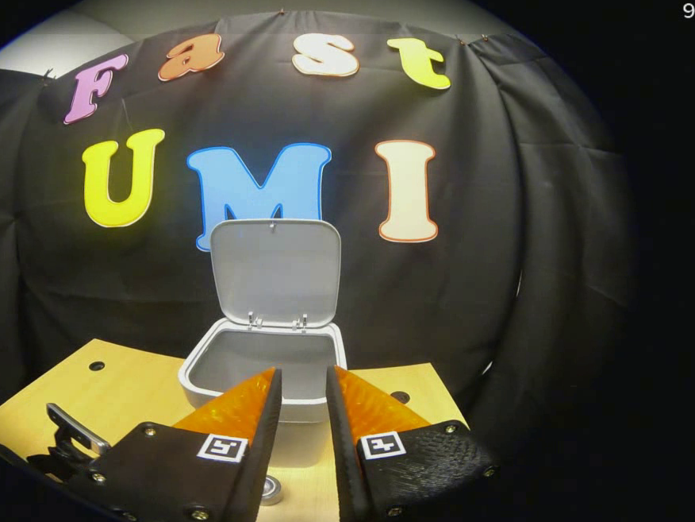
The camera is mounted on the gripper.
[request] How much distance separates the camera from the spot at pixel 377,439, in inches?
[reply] Approximately 2.6 inches.
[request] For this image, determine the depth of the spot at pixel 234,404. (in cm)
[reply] Approximately 9.3 centimetres.
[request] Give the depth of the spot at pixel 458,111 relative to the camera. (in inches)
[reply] Approximately 24.0 inches.
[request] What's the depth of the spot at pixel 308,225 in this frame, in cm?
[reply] Approximately 34.4 centimetres.
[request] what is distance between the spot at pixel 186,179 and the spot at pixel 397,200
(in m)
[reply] Approximately 0.535 metres.
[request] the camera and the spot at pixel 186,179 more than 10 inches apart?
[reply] Yes.
